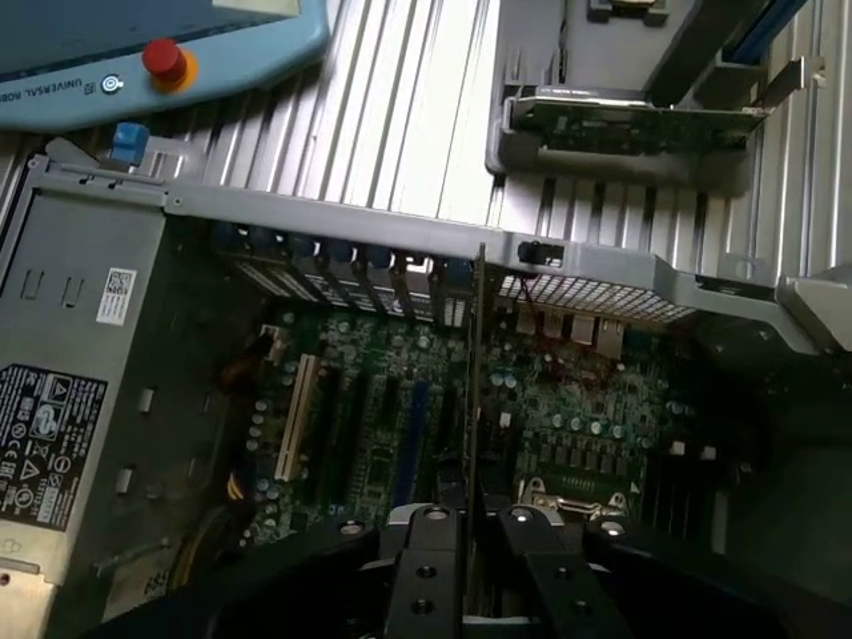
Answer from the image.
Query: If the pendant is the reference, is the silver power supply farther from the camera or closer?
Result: closer
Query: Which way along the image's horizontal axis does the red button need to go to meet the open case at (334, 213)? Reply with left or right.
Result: right
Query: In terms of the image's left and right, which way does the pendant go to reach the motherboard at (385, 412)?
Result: right
